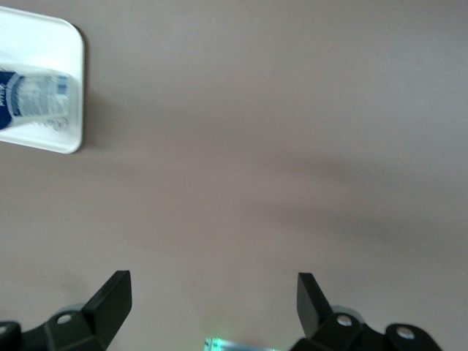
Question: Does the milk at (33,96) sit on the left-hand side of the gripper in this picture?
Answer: Yes

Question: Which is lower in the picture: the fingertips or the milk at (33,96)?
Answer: The fingertips

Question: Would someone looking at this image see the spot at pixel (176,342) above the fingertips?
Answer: No

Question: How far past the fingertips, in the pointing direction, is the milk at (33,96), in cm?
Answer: 27.4

